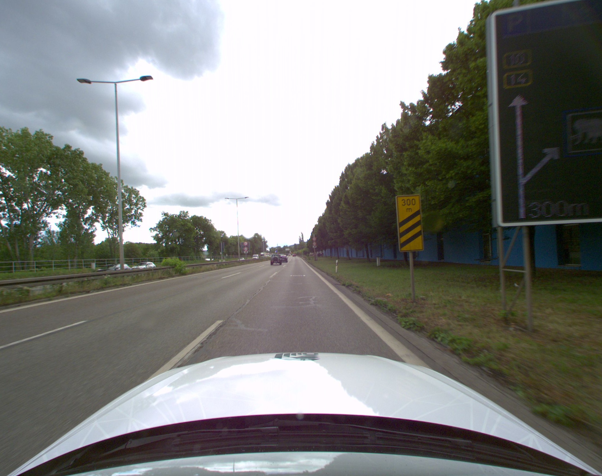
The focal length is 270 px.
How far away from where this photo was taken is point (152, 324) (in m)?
5.79

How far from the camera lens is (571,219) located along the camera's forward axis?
173 inches

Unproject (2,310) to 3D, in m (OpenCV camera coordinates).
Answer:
(-8.85, 2.11, 7.55)

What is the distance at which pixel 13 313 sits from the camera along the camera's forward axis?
721 centimetres

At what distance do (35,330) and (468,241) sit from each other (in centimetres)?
2749

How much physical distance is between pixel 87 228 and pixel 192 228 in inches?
1133

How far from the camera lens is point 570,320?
5.02 meters

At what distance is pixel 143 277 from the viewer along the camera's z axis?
15989 millimetres

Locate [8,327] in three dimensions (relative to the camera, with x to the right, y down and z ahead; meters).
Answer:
(-6.51, 1.96, 5.66)

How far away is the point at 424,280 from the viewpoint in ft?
41.7

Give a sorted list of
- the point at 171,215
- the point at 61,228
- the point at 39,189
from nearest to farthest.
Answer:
1. the point at 39,189
2. the point at 61,228
3. the point at 171,215

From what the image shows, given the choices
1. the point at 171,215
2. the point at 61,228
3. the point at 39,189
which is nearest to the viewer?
the point at 39,189

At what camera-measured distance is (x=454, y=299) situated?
7470 mm

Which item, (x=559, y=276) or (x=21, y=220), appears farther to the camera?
(x=21, y=220)

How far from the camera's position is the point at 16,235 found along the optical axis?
31520 millimetres

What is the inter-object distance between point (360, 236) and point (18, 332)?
21566 mm

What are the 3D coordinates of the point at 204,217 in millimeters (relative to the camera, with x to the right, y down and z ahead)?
(-28812, -5964, 79254)

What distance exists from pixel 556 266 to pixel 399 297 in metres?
14.1

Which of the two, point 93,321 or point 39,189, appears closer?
point 93,321

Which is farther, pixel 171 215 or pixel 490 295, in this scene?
pixel 171 215

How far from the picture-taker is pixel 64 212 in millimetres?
42607

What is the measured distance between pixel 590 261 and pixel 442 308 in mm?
13864

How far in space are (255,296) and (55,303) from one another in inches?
262
